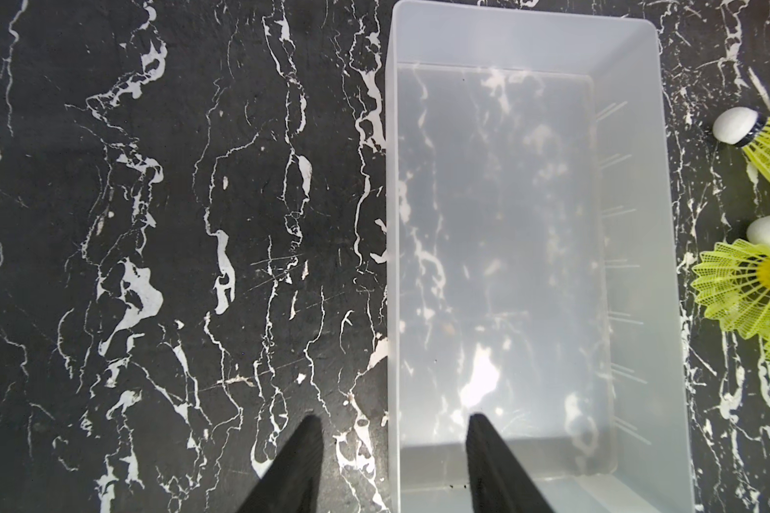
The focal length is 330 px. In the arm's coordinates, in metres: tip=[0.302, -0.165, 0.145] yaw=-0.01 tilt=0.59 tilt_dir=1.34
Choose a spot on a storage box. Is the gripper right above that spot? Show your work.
Storage box: at (646, 214)
Where the gripper would land: (369, 347)
Error right in the image ≈ 0.185 m
Error up in the image ≈ 0.083 m
Image right, in the arm's axes = (cos(yaw), sin(yaw)) = (cos(-0.01), sin(-0.01)) = (1.000, -0.010)
Image up, in the arm's axes = (-sin(yaw), cos(yaw)) = (0.010, 1.000)
Move = error right * image right + error up * image up = 0.185 * (1.000, -0.010) + 0.083 * (0.010, 1.000) = (0.186, 0.081) m
Goal = tip + move = (0.302, -0.165) + (0.186, 0.081) = (0.488, -0.084) m
Length of the move = sqrt(0.186^2 + 0.081^2) = 0.203 m
Lined up (within 0.02 m)? 0.203 >= 0.02, so no
